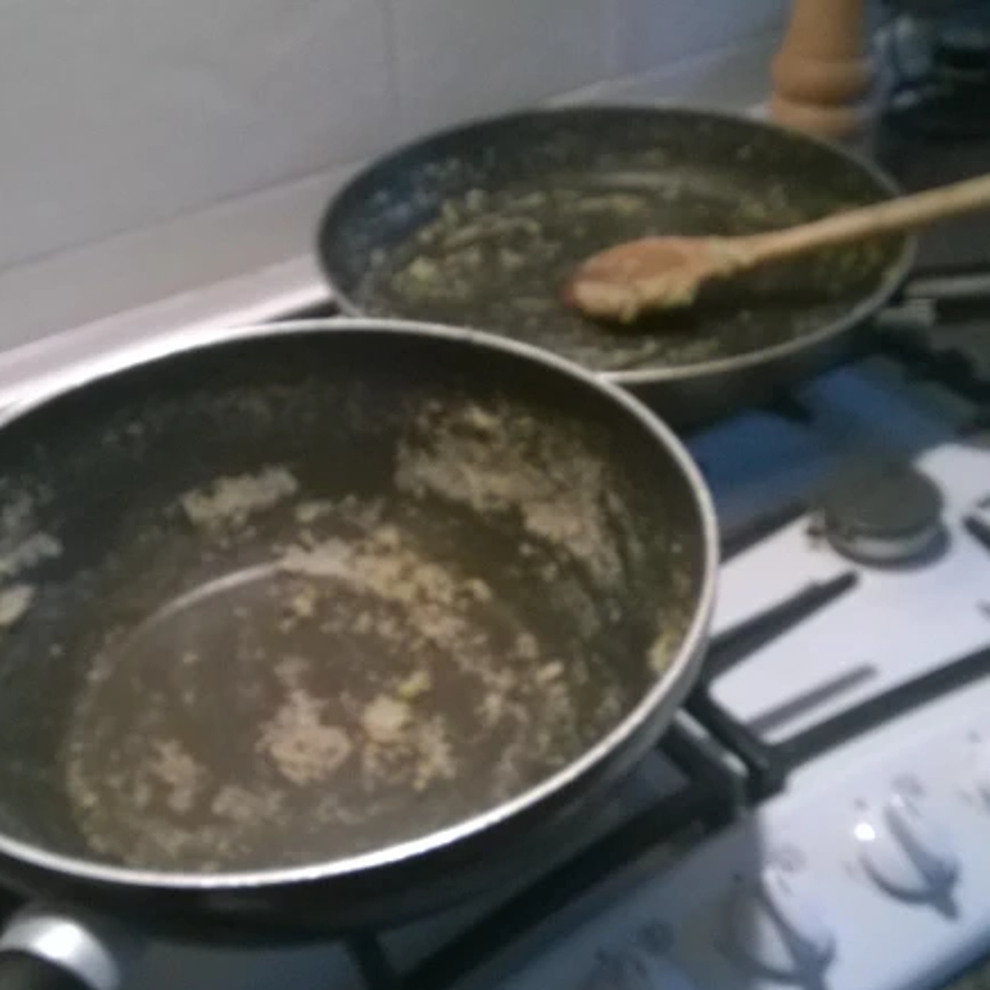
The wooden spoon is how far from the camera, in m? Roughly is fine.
Depth: 0.88 metres.
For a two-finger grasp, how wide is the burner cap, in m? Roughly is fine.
About 0.05 metres.
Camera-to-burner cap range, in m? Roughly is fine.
Roughly 0.81 metres.
